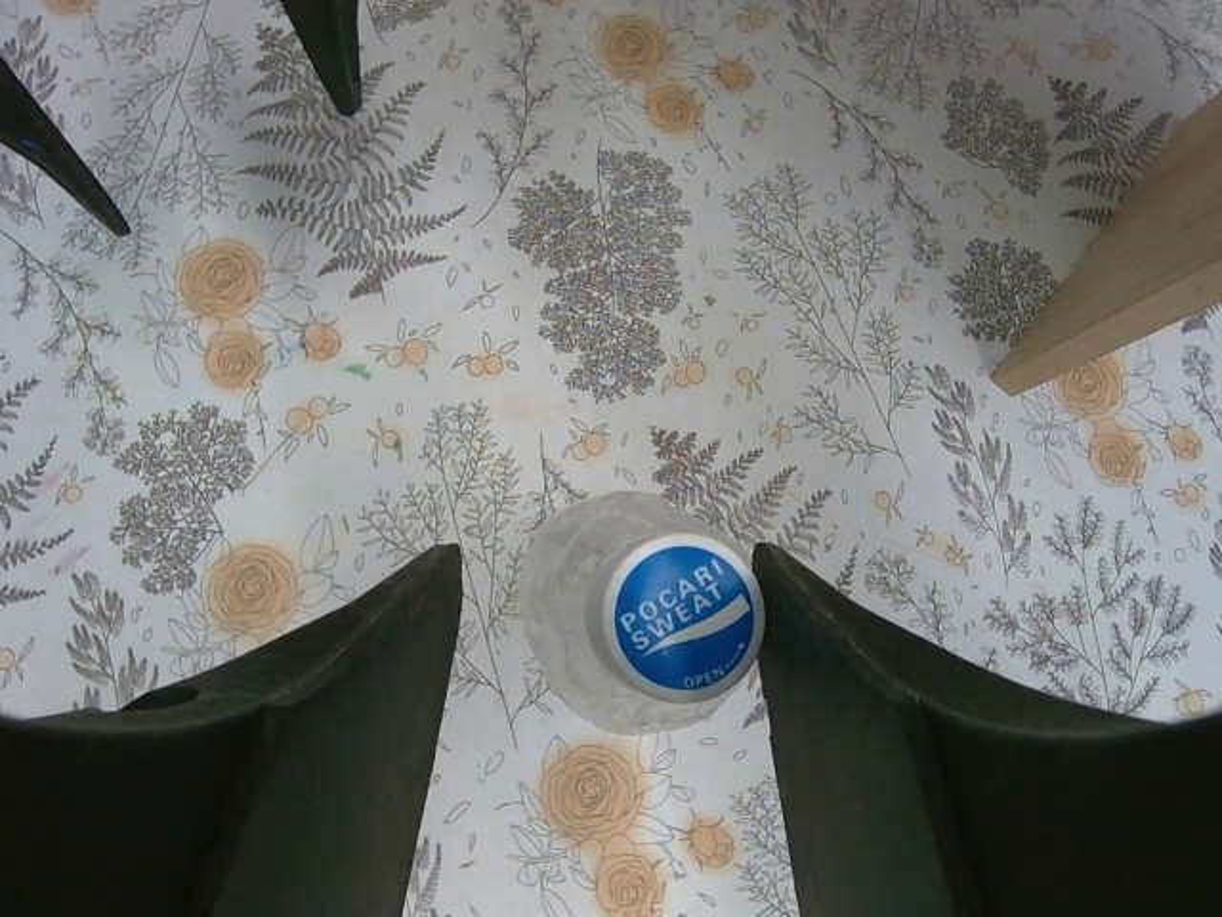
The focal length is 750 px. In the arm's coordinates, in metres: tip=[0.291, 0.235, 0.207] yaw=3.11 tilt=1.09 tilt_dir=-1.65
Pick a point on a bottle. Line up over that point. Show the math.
Bottle: at (642, 602)
Where the gripper would land: (604, 563)
Offset right in the picture ≈ 0.005 m
Offset up in the picture ≈ -0.009 m
Picture right, in the arm's axes = (cos(yaw), sin(yaw)) = (cos(3.11), sin(3.11)) = (-1.000, 0.032)
Picture up, in the arm's axes = (-sin(yaw), cos(yaw)) = (-0.032, -1.000)
Move = offset right × picture right + offset up × picture up = 0.005 × (-1.000, 0.032) + (-0.009) × (-0.032, -1.000) = (-0.005, 0.009) m
Target = tip + move = (0.291, 0.235) + (-0.005, 0.009) = (0.286, 0.244) m
Distance to move = √((-0.005)² + 0.009²) = 0.010 m
Already lined up (within 0.02 m)? 0.010 < 0.02, so yes
